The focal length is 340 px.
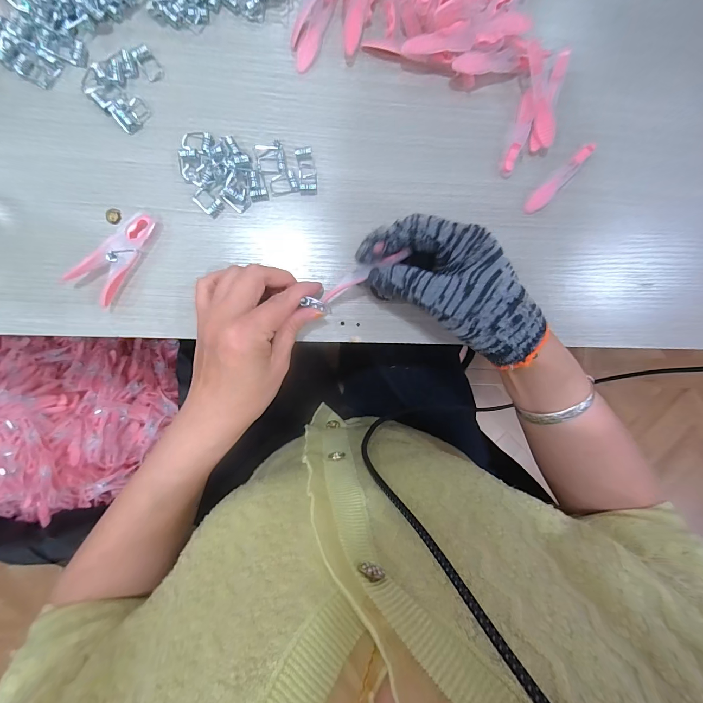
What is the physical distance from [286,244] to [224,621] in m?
0.250

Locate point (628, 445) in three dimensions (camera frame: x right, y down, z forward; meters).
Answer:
(0.213, 0.072, 0.259)

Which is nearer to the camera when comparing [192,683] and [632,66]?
[192,683]

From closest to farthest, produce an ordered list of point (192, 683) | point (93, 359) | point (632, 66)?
point (192, 683) → point (632, 66) → point (93, 359)

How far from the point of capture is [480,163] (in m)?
0.288

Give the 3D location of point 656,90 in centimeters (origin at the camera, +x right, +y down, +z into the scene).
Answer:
(40.2, -34.4, 44.4)

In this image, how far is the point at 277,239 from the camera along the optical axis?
28.2 cm

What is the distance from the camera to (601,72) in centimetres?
49.1

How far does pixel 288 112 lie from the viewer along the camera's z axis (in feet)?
0.903

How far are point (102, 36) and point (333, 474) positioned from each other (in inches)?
14.84

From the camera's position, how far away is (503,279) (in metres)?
0.218

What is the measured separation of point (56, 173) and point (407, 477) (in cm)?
35.5

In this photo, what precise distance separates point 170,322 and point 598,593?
33.1 cm

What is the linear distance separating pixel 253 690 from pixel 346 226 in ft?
0.939

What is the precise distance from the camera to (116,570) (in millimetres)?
260

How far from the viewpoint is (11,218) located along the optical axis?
0.878ft

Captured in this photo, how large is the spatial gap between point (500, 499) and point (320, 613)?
0.437 ft

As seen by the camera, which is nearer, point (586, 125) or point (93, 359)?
point (586, 125)

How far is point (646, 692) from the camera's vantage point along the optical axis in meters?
0.138

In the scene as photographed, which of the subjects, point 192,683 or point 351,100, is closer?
point 192,683

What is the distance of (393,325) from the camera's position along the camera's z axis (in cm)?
28.9

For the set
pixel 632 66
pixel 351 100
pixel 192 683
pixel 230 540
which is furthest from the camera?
pixel 632 66

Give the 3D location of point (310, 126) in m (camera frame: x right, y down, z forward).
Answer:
(-0.034, -0.185, 0.277)
